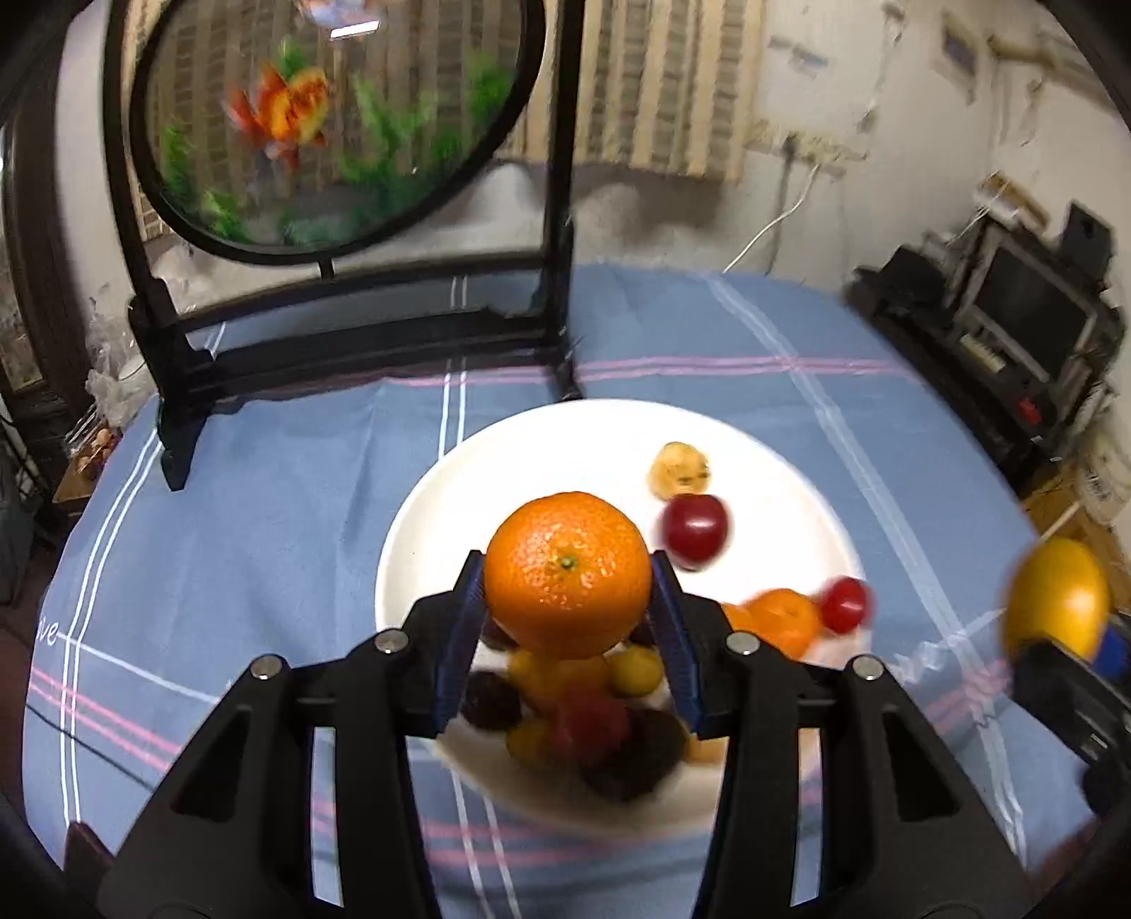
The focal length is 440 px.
For my lab report, what is the width of the mandarin located at column 567, row 566? No need to be exact.
Answer:
0.04 metres
How far is the mandarin located at column 567, row 566 from where the picture was taken? No need to be exact.
Answer:
0.10 metres
